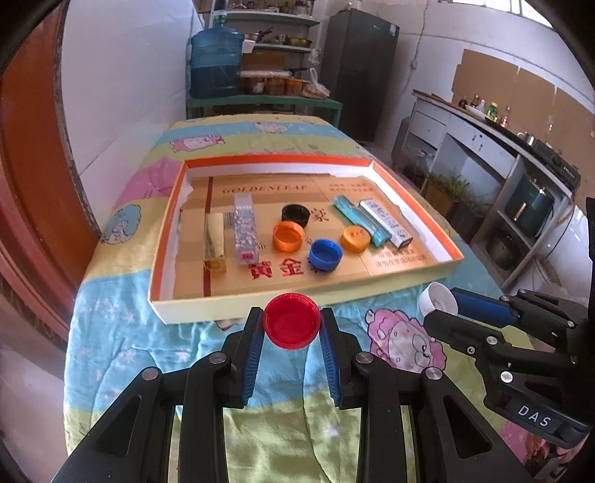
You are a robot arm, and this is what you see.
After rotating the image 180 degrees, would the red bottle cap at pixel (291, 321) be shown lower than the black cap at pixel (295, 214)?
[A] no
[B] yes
[A]

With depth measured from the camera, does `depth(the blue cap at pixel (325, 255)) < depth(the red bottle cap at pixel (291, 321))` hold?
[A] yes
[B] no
[B]

